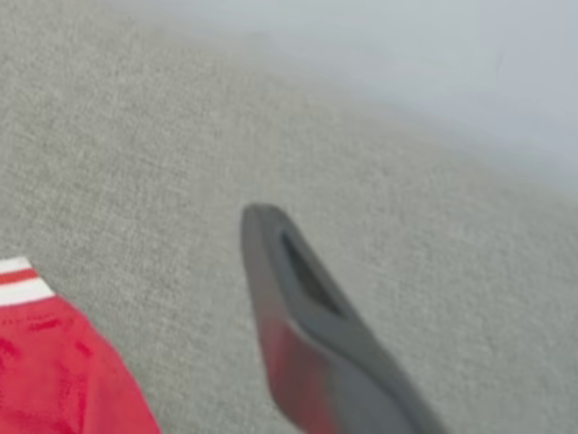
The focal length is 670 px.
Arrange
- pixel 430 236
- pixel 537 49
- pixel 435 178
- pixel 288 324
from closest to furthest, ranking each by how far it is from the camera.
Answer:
pixel 288 324
pixel 430 236
pixel 435 178
pixel 537 49

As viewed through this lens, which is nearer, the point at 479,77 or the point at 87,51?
the point at 87,51

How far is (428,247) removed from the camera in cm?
29.8

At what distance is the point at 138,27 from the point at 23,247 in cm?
14.8

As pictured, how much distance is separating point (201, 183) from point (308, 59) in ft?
0.82

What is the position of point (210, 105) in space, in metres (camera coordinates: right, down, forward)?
(-0.033, -0.049, 0.290)

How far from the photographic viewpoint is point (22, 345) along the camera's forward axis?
0.589 feet

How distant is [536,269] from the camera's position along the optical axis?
0.32 meters

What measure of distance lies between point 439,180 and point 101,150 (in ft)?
0.54

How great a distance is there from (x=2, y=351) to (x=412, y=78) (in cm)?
37.5

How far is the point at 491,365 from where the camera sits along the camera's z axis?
0.28 meters

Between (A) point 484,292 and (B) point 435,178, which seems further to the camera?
(B) point 435,178

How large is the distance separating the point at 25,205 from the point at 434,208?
0.594ft

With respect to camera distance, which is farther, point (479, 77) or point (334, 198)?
point (479, 77)

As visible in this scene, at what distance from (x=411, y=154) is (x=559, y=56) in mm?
179

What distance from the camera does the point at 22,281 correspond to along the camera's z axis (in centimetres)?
18.9

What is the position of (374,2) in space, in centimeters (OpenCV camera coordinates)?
(5.2, -13.8, 44.7)

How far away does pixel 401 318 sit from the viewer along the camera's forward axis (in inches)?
10.46

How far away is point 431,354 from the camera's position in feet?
0.86

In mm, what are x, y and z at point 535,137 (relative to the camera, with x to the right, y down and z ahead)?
(164, -56, 515)

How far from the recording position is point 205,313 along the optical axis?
0.22 meters

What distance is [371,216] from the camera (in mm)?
292

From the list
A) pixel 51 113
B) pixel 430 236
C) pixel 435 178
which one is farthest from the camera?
pixel 435 178
